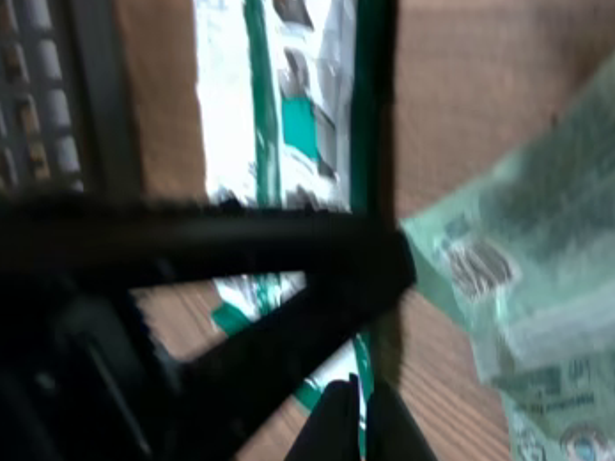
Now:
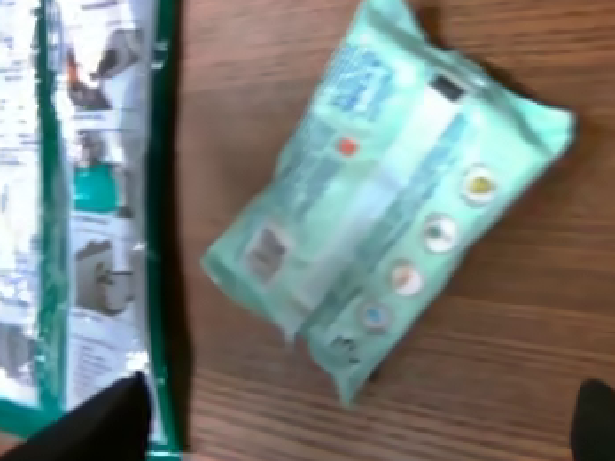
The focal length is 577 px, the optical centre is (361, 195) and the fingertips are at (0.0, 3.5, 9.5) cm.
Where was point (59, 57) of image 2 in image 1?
out of view
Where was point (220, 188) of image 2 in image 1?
[443, 155]
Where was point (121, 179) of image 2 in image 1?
[321, 127]
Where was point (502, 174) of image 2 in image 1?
out of view
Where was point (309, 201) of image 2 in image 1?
[561, 245]
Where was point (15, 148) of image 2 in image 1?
[230, 59]
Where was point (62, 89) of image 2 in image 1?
out of view
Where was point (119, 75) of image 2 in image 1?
out of view
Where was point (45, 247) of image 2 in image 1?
[259, 177]
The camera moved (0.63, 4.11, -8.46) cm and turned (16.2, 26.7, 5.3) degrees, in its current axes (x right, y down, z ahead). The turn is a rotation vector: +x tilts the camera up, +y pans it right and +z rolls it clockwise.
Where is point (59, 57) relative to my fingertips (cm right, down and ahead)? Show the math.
In image 1: out of view, so can't triangulate
Estimated depth ≈ 27.0 cm
Right of the camera ≈ -14.3 cm
Down from the camera ≈ -6.5 cm
Offset = (right, down, depth) − fingertips = (-14.3, -6.5, 27.0) − (0.0, 3.5, 9.5) = (-14.3, -10.0, 17.5) cm
Between the fingers? no
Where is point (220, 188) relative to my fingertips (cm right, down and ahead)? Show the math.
In image 1: (443, 155)
Lens distortion: small
Corrected for the turn = (443, 155) rotated by (-16.2, -26.7, -5.3) degrees = (168, 330)
Shift in y = 330 − 188 = 142 px
Pixels from centre = 330 − 195 = 135 px
Depth = (focal length × move down − pixels from centre × move ahead) / shift = (577 × 4.11 − 135 × (-8.46)) / 142 = (2371.47 − (-1142.1)) / 142 = 3513.57 / 142 = 24.7 cm
Right of the camera = (x − centre x) × depth / focal length = (220 − 361) × 24.7 / 577 = -6.0 cm
Down from the camera = (y − centre y) × depth / focal length = (188 − 195) × 24.7 / 577 = -0.3 cm
Offset = (right, down, depth) − fingertips = (-6.0, -0.3, 24.7) − (0.0, 3.5, 9.5) = (-6.0, -3.8, 15.2) cm
Between the fingers? no
